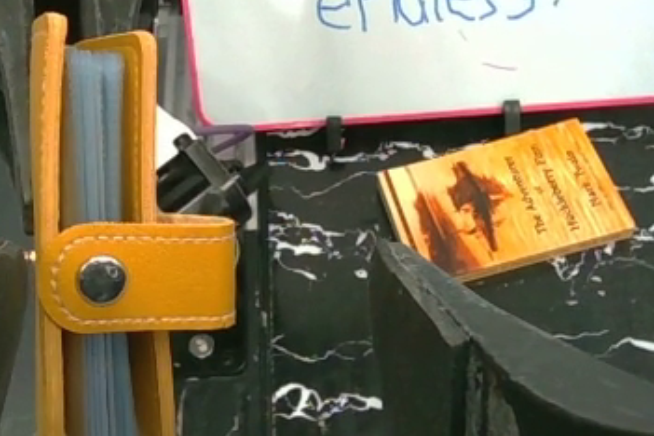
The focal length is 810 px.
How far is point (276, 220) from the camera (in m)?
0.70
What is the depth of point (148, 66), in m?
0.17
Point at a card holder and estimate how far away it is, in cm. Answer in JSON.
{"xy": [136, 271], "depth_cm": 15.7}
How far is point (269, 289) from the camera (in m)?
0.66
